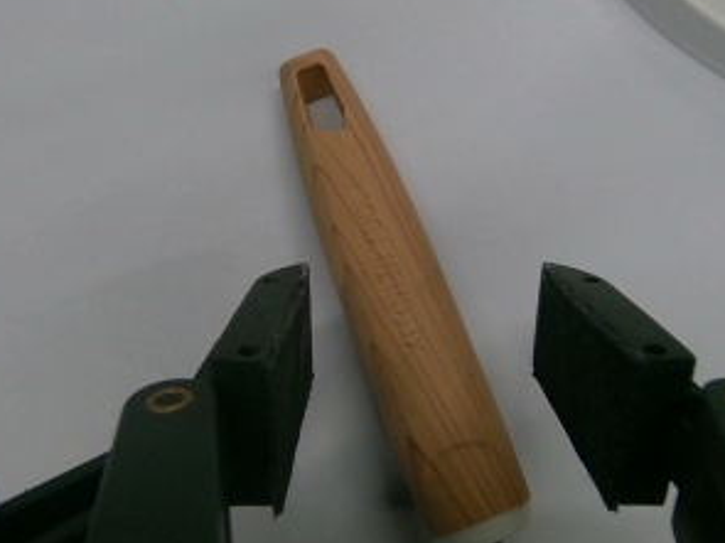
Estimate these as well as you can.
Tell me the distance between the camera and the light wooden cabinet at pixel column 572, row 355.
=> This photo doesn't show any light wooden cabinet.
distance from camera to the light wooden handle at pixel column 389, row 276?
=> Around 11.0cm.
